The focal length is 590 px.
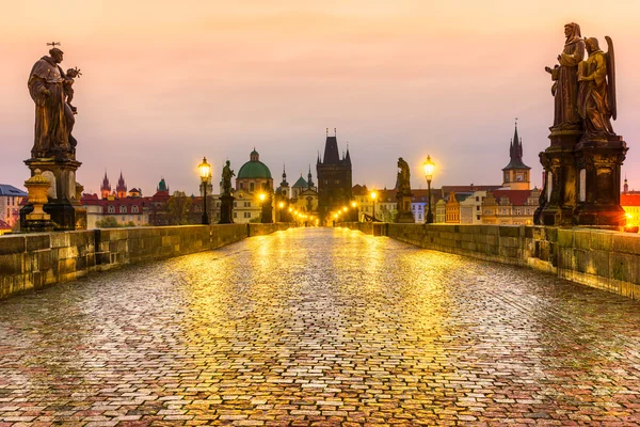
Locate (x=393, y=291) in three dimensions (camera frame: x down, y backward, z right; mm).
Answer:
(1265, -9594, 1179)

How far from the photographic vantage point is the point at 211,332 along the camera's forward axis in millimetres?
6254

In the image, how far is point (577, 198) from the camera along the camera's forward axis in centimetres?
1322

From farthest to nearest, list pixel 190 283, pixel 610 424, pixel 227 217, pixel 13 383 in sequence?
pixel 227 217, pixel 190 283, pixel 13 383, pixel 610 424

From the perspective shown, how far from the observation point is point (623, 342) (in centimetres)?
564

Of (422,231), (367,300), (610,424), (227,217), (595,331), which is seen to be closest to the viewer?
(610,424)

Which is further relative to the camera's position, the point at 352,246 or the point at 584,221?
the point at 352,246

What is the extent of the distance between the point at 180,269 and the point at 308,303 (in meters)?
6.71

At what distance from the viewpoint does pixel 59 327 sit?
6.53m

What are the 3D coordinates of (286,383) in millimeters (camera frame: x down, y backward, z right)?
(1245, -4352, -246)

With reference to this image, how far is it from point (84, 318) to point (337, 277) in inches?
237

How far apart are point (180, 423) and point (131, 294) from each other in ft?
20.5

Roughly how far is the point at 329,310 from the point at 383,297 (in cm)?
145

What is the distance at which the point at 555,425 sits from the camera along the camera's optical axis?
3.49m

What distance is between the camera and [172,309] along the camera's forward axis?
7855 mm

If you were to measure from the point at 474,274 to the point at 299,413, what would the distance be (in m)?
9.25

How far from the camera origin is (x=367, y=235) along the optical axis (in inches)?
1714

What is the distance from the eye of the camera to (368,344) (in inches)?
223

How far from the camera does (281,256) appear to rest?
19125 millimetres

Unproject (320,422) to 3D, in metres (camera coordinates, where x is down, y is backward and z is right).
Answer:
(1.25, -3.56, 0.00)

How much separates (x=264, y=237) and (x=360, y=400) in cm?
3727

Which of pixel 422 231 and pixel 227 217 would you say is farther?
pixel 227 217

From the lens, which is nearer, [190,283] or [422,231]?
[190,283]
